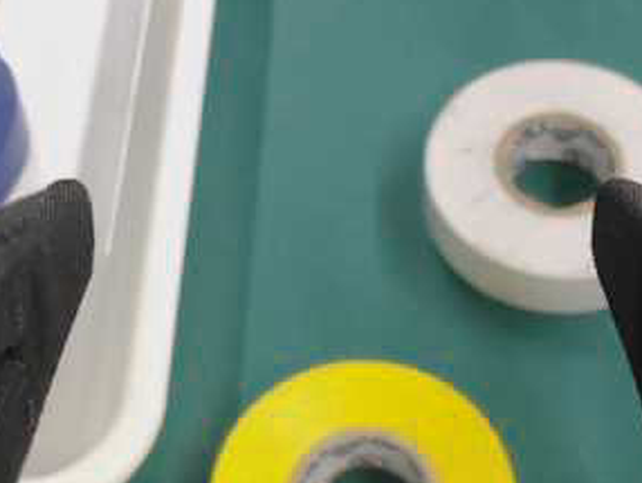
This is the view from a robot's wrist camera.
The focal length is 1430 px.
Q1. Could you estimate how far the surface at [423, 374] is from the camera? Answer in centimeters.
A1. 37.0

Q2. what is distance between the surface at [423, 374] and the surface at [254, 272]
Answer in centimeters.
A2. 6.6

Q3. What's the depth of the surface at [468, 302] in this frame? Answer in centimeters.
A3. 40.3

